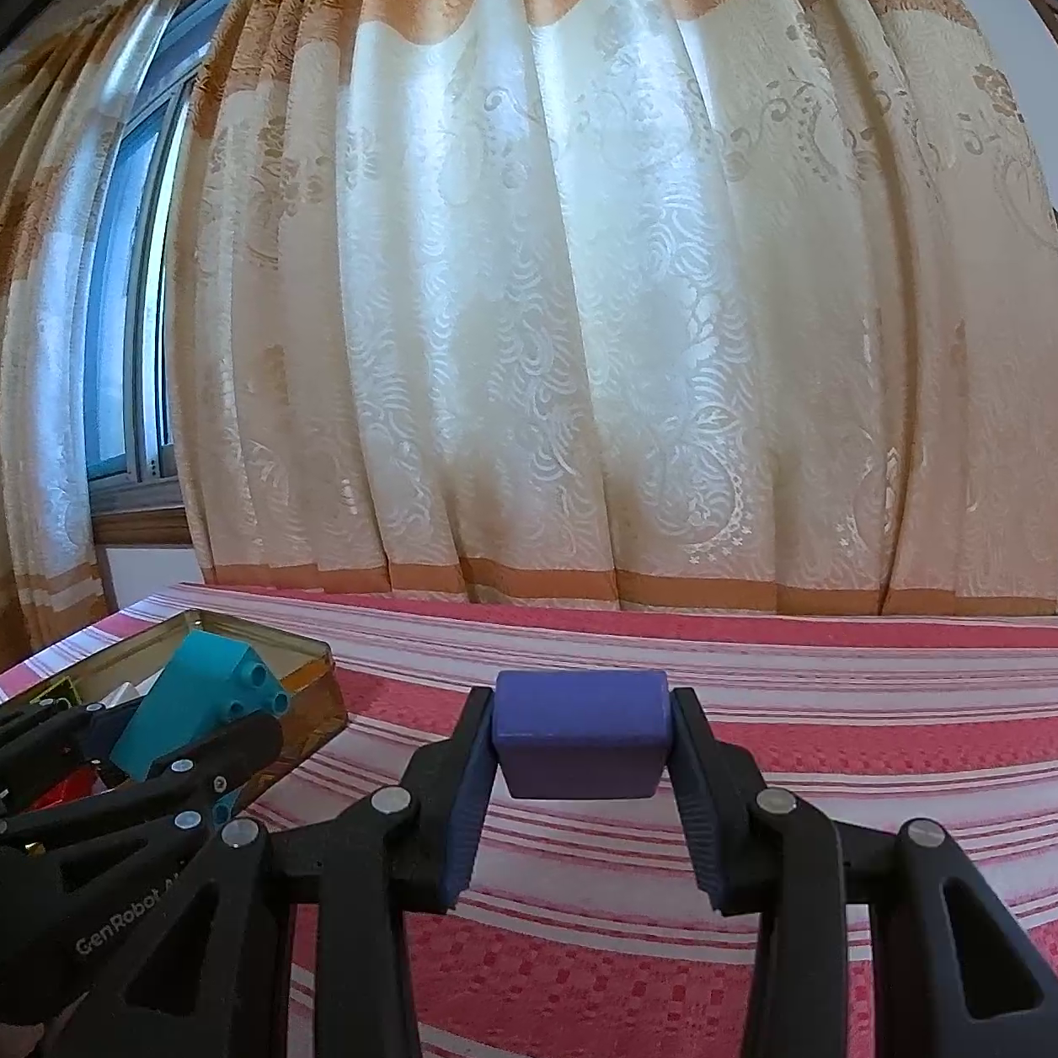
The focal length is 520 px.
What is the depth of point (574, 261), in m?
0.408
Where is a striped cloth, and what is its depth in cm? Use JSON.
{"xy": [584, 959], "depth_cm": 15.3}
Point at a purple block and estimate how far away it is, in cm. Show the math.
Location: (570, 734)
Edge pixels: (492, 734), (671, 734)
Span in the image = 671 - 492 = 179 px
True span ≈ 3.8 cm
Distance from the camera = focal length × true span / span in the image = 520 × 3.8 / 179 = 11.0 cm
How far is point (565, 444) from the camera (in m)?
0.447
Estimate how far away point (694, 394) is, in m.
0.417
